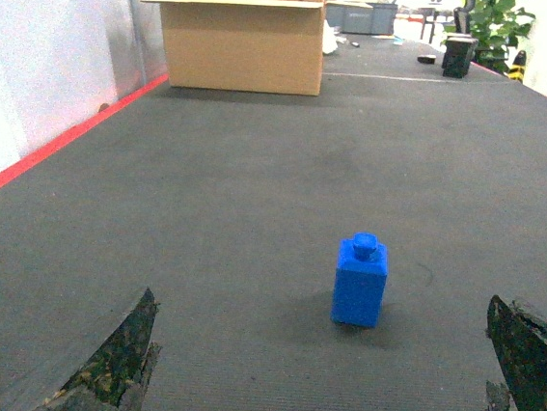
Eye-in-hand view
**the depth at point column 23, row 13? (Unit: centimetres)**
73.7

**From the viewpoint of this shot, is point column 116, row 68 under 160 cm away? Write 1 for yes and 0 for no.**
1

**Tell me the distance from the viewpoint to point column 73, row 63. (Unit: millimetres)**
890

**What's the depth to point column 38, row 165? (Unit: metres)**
0.702

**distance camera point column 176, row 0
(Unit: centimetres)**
104.0

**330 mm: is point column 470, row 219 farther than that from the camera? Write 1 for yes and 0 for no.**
1

